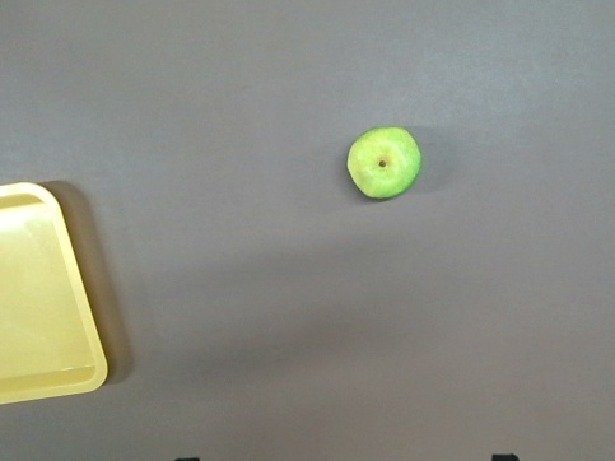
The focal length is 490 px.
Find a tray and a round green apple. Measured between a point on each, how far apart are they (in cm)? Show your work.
Tray: pixel (36, 348), depth ≈ 63.5 cm
Round green apple: pixel (383, 163), depth ≈ 51.3 cm
Offset in the image plane ≈ 49.7 cm
Depth offset = 63.5 - 51.3 = 12.2 cm
Straight-line distance = √(offset in the image plane² + depth offset²) = √(49.7² + 12.2²) = 51.2 cm
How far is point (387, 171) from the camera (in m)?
0.512
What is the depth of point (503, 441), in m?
0.658
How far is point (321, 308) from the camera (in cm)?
61.8
